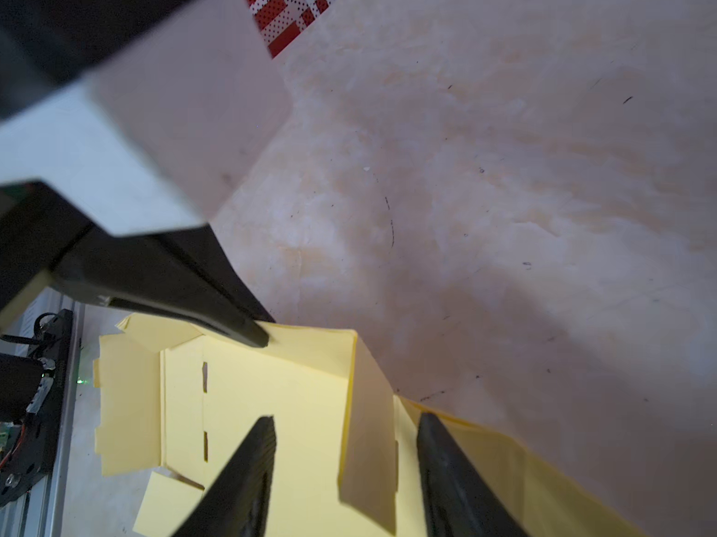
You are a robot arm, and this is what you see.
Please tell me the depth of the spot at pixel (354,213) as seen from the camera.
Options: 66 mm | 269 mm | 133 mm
269 mm
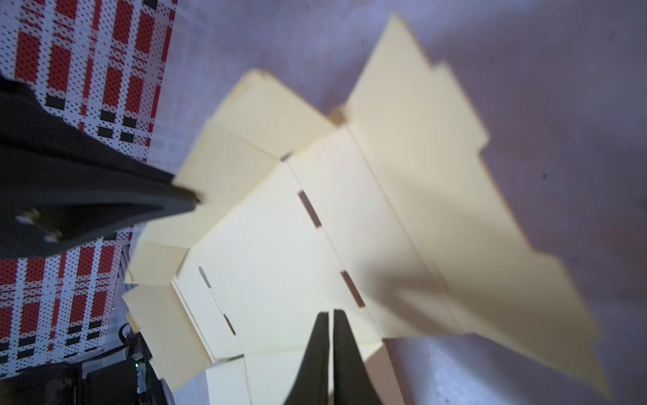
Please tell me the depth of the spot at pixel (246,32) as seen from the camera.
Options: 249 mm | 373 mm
249 mm
